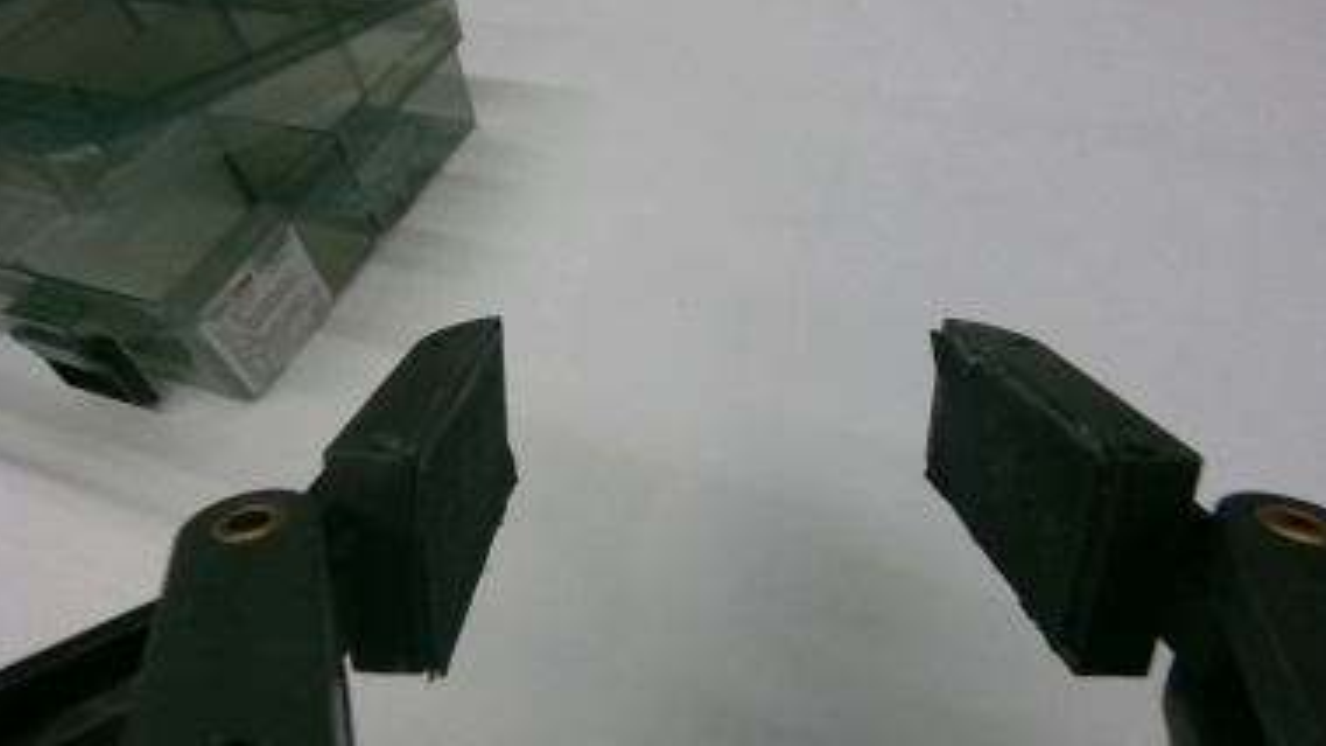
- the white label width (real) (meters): 0.034
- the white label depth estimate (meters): 0.194
